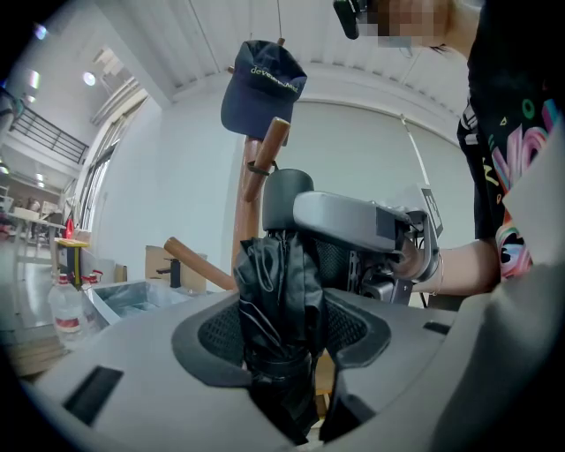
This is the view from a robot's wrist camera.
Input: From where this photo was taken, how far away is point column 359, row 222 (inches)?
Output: 3.4 inches
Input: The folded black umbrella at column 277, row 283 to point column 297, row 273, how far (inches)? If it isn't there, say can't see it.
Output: 0.6 inches
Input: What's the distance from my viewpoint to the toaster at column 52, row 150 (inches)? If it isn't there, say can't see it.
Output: can't see it
